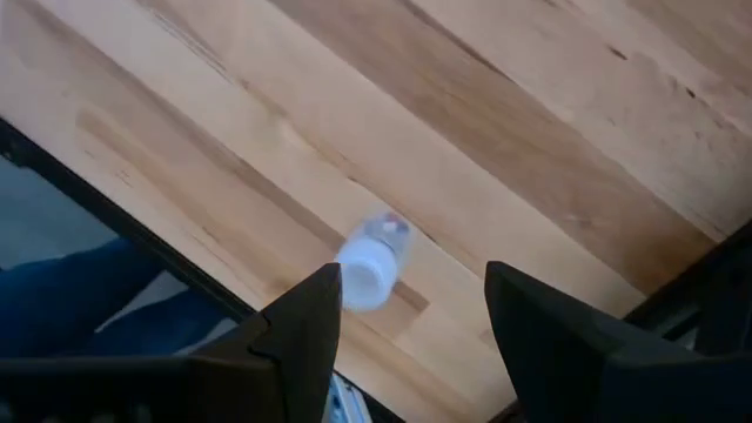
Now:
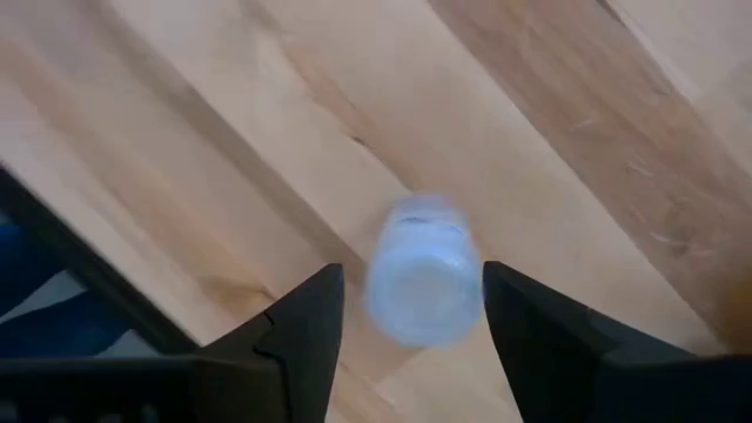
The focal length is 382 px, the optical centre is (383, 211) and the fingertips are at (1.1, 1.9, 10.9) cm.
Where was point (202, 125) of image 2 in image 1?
[252, 181]
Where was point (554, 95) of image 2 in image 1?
[473, 132]
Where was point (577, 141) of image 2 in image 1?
[496, 159]
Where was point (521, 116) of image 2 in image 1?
[454, 148]
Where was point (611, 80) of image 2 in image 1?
[510, 116]
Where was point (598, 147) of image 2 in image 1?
[511, 161]
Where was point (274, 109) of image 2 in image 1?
[296, 167]
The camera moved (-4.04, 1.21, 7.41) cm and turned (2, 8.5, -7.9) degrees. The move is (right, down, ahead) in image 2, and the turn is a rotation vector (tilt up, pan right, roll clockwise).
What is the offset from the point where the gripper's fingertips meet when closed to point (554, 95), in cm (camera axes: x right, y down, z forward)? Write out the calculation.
Match in image 1: (473, 132)
Lens distortion: small
Corrected for the turn = (473, 132) rotated by (-2, -8.5, 7.9) degrees = (423, 156)
Parallax in x = 423 - 554 = -131 px
Pixels from centre = 423 - 383 = 40 px
Depth = (focal length * move right - pixels from centre * move ahead) / parallax = (382 * (-4.04) - 40 * 7.41) / (-131) = (-1543.28 - 296.4) / (-131) = -1839.68 / (-131) = 14.0 cm
Right of the camera = (x - centre x) * depth / focal length = (554 - 383) * 14.0 / 382 = 6.3 cm
Down from the camera = (y - centre y) * depth / focal length = (95 - 211) * 14.0 / 382 = -4.3 cm
From the fingertips = (right, down, depth) - fingertips = (6.3, -4.3, 14.0) - (1.1, 1.9, 10.9) = (5.2, -6.2, 3.1) cm
Would the fingertips close on that exact spot? no
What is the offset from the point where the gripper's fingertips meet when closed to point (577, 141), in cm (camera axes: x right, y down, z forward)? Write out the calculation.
Match in image 1: (496, 159)
Lens distortion: small
Corrected for the turn = (496, 159) rotated by (-2, -8.5, 7.9) degrees = (441, 186)
Parallax in x = 441 - 577 = -136 px
Pixels from centre = 441 - 383 = 58 px
Depth = (focal length * move right - pixels from centre * move ahead) / parallax = (382 * (-4.04) - 58 * 7.41) / (-136) = (-1543.28 - 429.78) / (-136) = -1973.06 / (-136) = 14.5 cm
Right of the camera = (x - centre x) * depth / focal length = (577 - 383) * 14.5 / 382 = 7.4 cm
Down from the camera = (y - centre y) * depth / focal length = (141 - 211) * 14.5 / 382 = -2.7 cm
From the fingertips = (right, down, depth) - fingertips = (7.4, -2.7, 14.5) - (1.1, 1.9, 10.9) = (6.3, -4.6, 3.6) cm
Would the fingertips close on that exact spot? no
